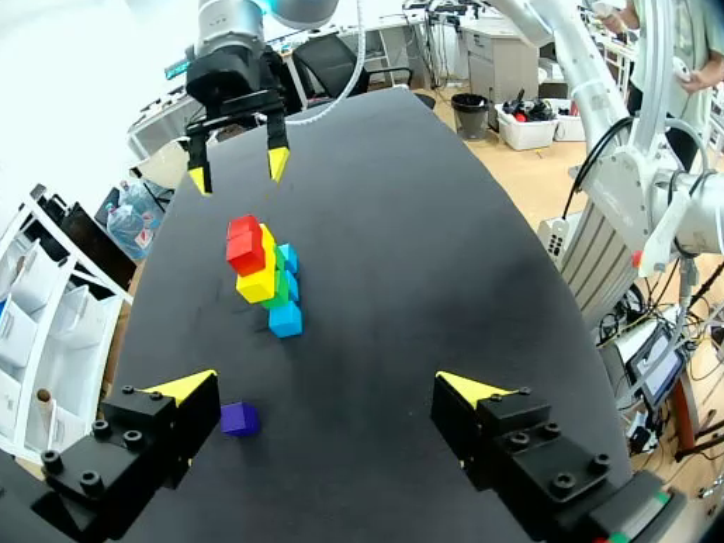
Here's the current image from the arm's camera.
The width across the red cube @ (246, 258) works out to 39mm.
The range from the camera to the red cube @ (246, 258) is 290mm.
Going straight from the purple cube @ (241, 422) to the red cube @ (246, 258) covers 171mm.
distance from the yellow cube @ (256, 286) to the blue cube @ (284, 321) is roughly 57mm
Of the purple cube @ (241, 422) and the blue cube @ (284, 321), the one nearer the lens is the purple cube.
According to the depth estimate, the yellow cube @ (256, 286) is 299mm from the camera.
